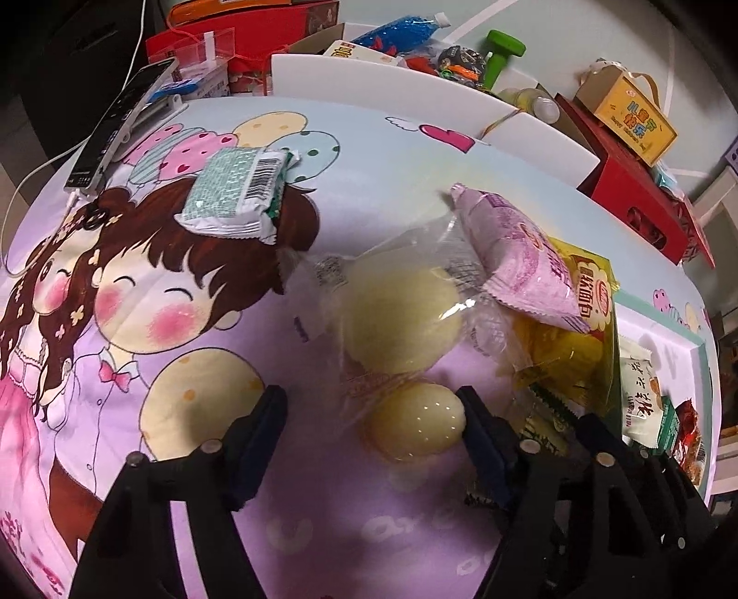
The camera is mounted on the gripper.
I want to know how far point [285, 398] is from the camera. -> 0.109 m from the camera.
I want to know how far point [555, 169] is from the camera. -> 0.259 m from the camera.
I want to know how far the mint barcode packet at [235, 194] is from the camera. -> 0.129 m from the camera.
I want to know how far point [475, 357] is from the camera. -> 0.141 m from the camera.
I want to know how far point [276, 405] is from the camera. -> 0.097 m from the camera.
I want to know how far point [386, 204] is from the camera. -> 0.170 m from the camera.
